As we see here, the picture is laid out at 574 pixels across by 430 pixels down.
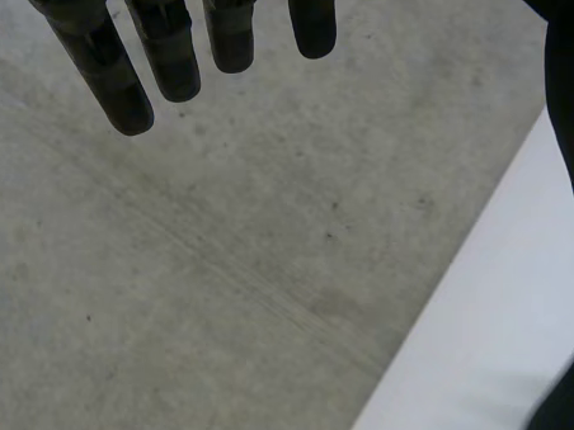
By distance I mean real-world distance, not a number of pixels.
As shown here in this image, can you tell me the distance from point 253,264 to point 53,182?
0.239 metres

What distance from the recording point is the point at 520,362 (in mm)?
353

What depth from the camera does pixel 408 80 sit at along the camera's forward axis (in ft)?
2.227

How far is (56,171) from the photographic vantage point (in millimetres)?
580

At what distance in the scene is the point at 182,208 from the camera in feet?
1.949

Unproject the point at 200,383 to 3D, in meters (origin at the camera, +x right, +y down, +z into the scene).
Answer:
(-0.097, 0.190, 0.557)

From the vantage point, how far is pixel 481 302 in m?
0.474

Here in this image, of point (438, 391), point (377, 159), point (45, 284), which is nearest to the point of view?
point (438, 391)

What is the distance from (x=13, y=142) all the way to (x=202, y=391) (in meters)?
0.346

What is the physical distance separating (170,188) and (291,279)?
6.97 inches

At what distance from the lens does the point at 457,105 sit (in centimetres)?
68.5

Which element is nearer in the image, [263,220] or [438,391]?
[438,391]

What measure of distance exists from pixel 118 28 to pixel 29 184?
0.213m

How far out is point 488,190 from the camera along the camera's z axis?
665 millimetres

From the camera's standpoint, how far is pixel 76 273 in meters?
0.561

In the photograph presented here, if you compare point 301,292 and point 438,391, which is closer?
point 438,391

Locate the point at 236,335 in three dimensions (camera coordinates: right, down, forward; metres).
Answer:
(-0.057, 0.140, 0.574)

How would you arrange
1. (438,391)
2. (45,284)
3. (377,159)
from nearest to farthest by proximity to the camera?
(438,391)
(45,284)
(377,159)

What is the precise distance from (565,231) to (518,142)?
1.011 feet

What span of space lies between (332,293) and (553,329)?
0.965ft

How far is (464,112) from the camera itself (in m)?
0.684

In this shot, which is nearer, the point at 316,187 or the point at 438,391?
the point at 438,391

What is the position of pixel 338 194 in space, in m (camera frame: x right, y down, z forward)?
(0.065, -0.025, 0.629)
